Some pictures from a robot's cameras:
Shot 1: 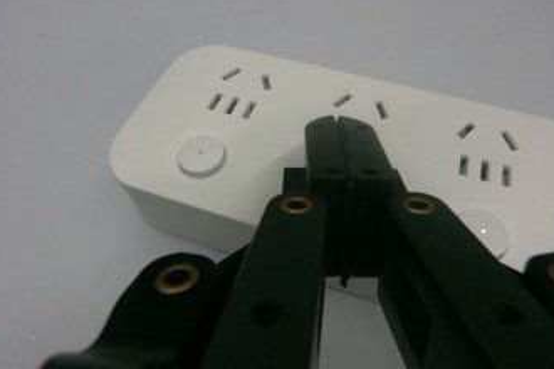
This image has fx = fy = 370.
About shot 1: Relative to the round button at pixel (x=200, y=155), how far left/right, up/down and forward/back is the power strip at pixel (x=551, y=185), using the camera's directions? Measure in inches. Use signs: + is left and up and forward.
[-4.2, -0.4, -0.2]
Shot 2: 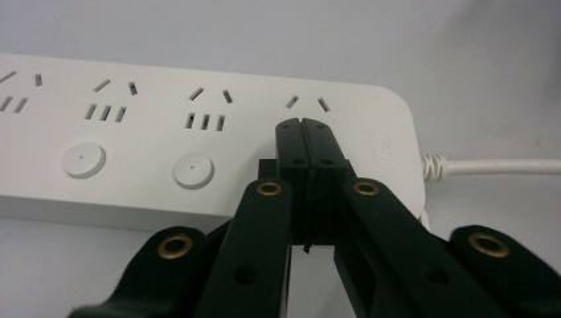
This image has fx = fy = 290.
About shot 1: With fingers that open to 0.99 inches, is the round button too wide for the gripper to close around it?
no
